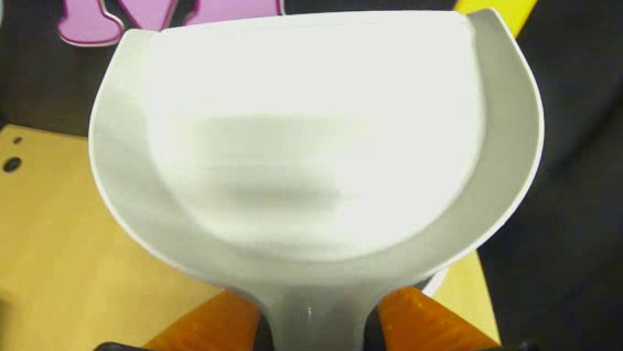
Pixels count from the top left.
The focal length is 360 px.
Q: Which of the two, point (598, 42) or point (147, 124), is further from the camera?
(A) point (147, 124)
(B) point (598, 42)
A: B
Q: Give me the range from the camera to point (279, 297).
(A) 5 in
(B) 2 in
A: A
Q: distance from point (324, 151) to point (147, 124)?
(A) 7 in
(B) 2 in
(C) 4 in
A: C
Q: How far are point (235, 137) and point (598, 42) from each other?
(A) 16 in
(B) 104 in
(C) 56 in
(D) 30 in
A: A
